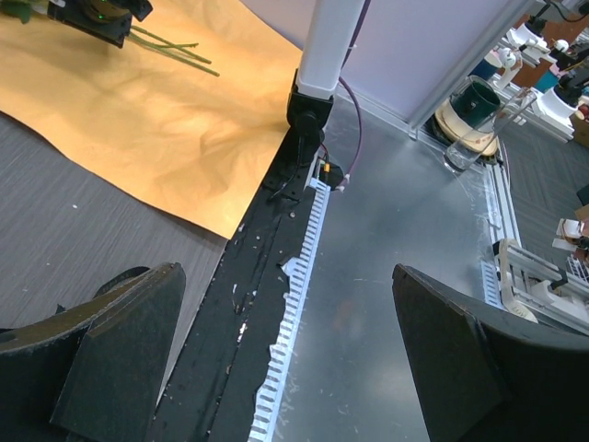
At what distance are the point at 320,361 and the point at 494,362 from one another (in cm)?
42.0

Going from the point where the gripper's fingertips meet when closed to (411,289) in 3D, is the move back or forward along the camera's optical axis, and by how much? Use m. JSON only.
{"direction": "back", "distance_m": 0.025}

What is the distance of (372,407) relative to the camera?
46.1 cm

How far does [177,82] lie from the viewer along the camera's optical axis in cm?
62.5

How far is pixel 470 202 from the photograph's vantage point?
0.809 m

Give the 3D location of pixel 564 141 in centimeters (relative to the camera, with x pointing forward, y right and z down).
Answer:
(125.6, 94.8, -28.7)

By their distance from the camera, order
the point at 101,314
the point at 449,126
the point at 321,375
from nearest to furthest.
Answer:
1. the point at 101,314
2. the point at 321,375
3. the point at 449,126

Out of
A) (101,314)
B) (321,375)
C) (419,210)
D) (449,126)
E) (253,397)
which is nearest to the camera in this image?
(101,314)

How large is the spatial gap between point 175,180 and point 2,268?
223 millimetres

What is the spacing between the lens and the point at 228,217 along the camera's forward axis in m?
0.481

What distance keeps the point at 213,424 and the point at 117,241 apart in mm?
240

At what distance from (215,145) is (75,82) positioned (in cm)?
22.5

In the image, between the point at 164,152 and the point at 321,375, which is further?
the point at 164,152

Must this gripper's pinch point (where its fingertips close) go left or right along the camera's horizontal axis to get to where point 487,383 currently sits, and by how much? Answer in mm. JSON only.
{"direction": "right", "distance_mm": 44}

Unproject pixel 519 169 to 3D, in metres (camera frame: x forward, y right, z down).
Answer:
(2.952, 1.849, -0.438)

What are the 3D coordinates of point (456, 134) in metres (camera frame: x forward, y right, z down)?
(0.873, 0.390, -0.214)

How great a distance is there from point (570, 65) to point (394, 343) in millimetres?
1182

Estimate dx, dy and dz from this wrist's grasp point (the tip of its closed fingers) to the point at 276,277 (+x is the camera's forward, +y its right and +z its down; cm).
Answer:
(35.4, -2.3, 5.8)

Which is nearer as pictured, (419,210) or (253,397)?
(253,397)

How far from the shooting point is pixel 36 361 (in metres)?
0.063

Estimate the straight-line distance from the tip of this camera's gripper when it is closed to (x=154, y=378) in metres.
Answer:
0.063

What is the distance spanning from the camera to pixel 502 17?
2.183 feet

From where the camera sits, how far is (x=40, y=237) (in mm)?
407

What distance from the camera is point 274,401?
41.8 cm

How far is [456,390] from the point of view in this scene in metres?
0.091

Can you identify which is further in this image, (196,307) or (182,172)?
(182,172)

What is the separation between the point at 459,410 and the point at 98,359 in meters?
0.088
